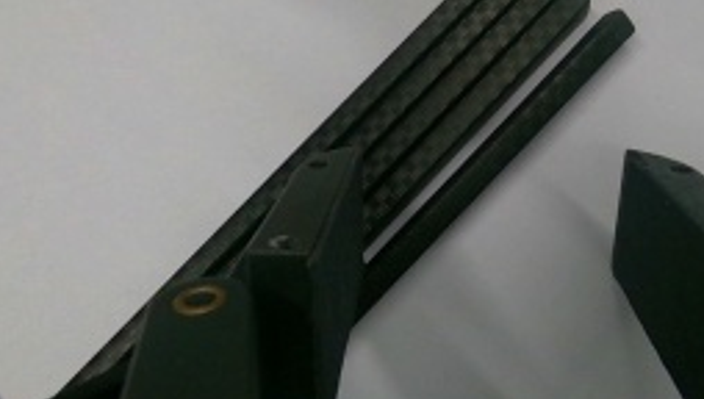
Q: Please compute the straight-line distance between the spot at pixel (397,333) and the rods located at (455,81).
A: ~51 mm
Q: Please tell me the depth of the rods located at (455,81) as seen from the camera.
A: ~120 mm
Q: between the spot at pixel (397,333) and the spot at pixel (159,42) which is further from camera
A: the spot at pixel (159,42)
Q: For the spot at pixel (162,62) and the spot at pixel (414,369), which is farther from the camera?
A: the spot at pixel (162,62)
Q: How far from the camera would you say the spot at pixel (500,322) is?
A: ~107 mm
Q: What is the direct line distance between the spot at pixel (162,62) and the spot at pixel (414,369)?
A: ~88 mm
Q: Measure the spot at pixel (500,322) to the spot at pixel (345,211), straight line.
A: ~41 mm
